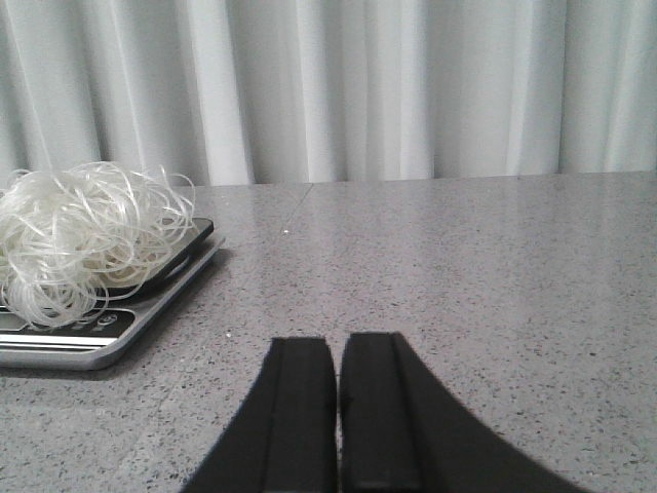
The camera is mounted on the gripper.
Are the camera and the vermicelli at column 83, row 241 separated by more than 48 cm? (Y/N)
N.
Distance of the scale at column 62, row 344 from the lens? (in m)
Close to 0.311 m.
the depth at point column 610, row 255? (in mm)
Close to 423 mm.
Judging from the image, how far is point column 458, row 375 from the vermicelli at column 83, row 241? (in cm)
That's roughly 24.9 cm.
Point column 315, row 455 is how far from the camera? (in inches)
Depth: 2.8 in.
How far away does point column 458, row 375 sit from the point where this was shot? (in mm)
About 286 mm.
